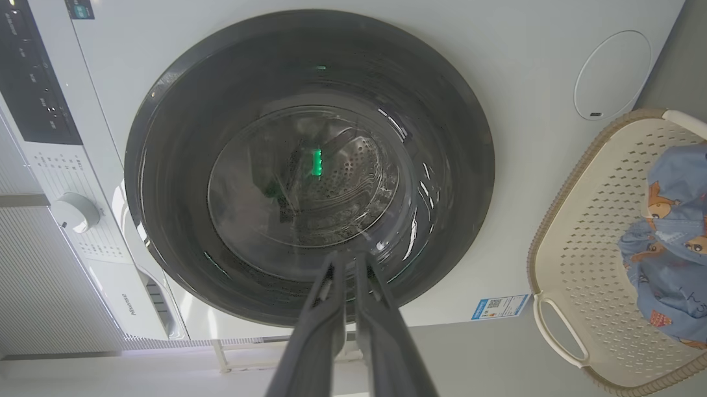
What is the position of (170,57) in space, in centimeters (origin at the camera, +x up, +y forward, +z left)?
(14.8, 32.9, 19.2)

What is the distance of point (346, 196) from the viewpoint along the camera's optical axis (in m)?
0.489

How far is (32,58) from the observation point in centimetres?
30.9

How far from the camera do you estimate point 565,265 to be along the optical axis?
0.464 meters

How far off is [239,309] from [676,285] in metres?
0.542

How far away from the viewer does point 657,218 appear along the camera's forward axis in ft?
1.025

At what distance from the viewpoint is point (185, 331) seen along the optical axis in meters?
0.557

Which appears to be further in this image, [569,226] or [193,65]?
[569,226]

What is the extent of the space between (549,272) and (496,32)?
33.1cm

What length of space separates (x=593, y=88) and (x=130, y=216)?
623 millimetres

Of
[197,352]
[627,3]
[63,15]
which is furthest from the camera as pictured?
[197,352]

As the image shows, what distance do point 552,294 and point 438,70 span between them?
0.346 meters

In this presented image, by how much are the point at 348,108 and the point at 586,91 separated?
301 millimetres

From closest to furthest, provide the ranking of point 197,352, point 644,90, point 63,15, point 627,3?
1. point 63,15
2. point 627,3
3. point 644,90
4. point 197,352

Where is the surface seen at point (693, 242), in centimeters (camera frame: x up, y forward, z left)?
(-4.2, 30.0, -32.1)

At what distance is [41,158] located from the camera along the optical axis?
0.367m

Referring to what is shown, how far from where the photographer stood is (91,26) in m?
0.303

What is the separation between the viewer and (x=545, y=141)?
44.0cm

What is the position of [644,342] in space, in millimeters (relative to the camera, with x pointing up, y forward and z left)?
(-178, 388, -359)

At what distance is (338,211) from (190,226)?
21.2cm

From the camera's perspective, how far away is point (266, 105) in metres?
0.357

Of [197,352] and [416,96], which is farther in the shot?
[197,352]

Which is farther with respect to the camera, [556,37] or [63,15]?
[556,37]
